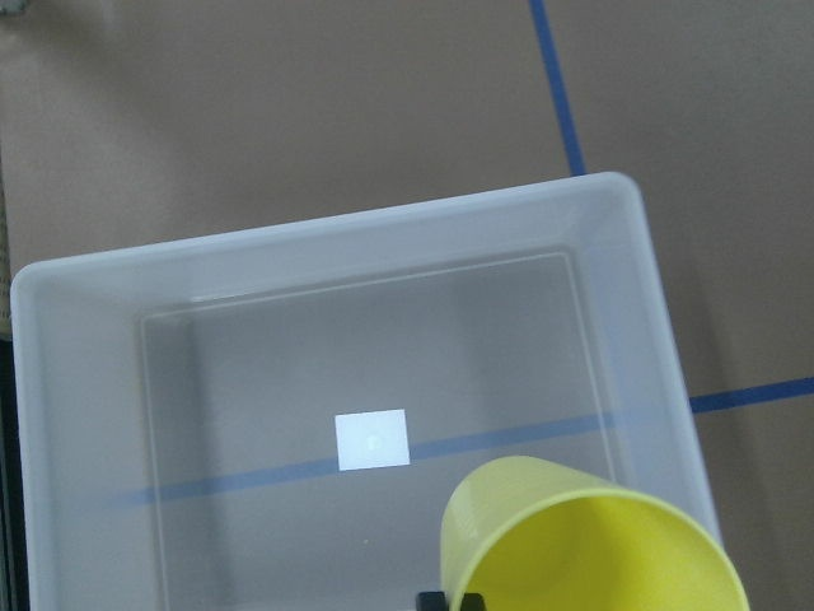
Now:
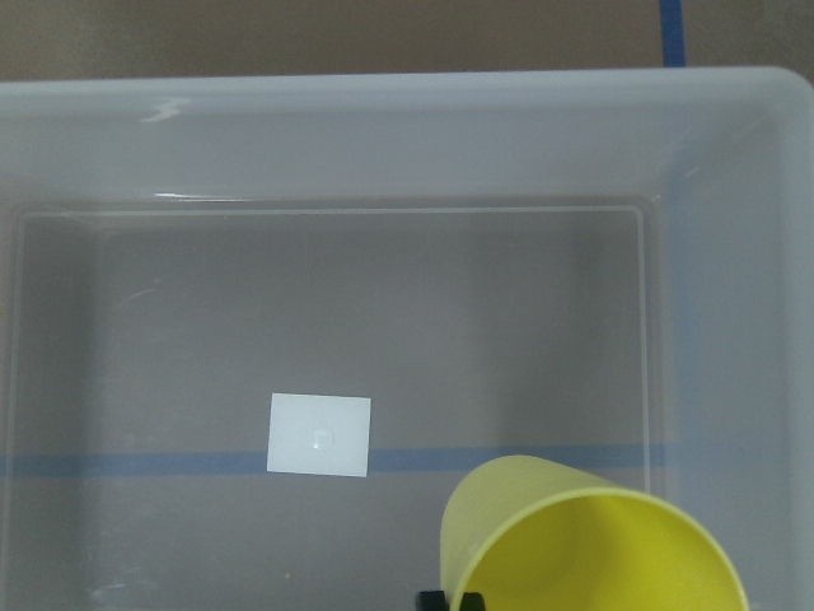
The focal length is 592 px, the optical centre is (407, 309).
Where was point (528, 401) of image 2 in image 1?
[514, 394]
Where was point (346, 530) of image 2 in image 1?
[401, 503]
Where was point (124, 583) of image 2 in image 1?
[249, 566]
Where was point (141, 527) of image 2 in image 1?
[257, 524]
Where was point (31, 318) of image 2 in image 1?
[157, 389]
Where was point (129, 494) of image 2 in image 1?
[244, 502]
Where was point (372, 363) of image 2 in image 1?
[401, 384]
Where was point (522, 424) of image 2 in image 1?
[512, 411]
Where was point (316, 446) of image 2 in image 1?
[371, 447]
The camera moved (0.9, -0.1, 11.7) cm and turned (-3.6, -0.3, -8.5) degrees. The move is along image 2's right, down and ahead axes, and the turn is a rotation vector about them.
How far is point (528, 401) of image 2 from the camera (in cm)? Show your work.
Match in image 1: (514, 394)
Lens distortion: small
Corrected for the turn = (514, 394) rotated by (3.6, 0.3, 8.5) degrees = (505, 371)
Shift in y = 371 - 401 = -30 px
Pixels from centre = 371 - 309 = 62 px
Depth = (focal length · move down - pixels from centre · move ahead) / shift = (592 · (-0.1) - 62 · 11.7) / (-30) = (-59.2 - 725.4) / (-30) = -784.6 / (-30) = 26.2 cm
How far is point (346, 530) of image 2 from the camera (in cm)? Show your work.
Match in image 1: (401, 503)
Lens distortion: small
Corrected for the turn = (401, 503) rotated by (3.6, 0.3, 8.5) degrees = (379, 460)
Shift in y = 460 - 530 = -70 px
Pixels from centre = 460 - 309 = 151 px
Depth = (focal length · move down - pixels from centre · move ahead) / shift = (592 · (-0.1) - 151 · 11.7) / (-70) = (-59.2 - 1766.7) / (-70) = -1825.9 / (-70) = 26.1 cm
